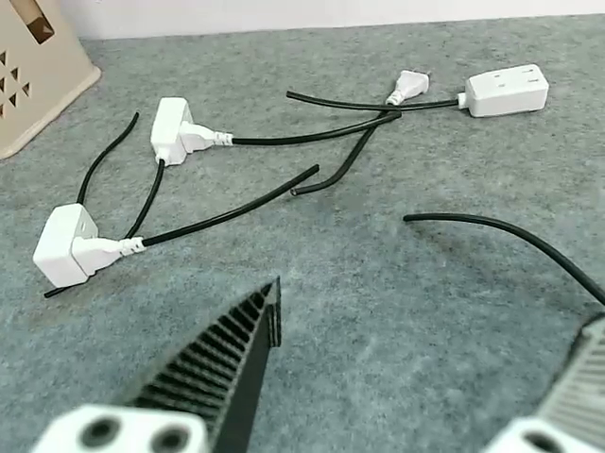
(1) Find the real distance, not the image one, between pixel [328, 423] and the occupied socket near [169, 130].
Solution: 22.7cm
(2) distance from camera to the occupied socket near [169, 130]?
Solution: 31.3cm
(3) Estimate the distance that separates pixel [49, 322] and pixel [45, 414].
Solution: 5.6cm
(4) At what distance from the camera does pixel [180, 433] appear?
Solution: 7.3cm
(5) Checking: how far is pixel [158, 281] from my camera right now?
Solution: 25.9cm
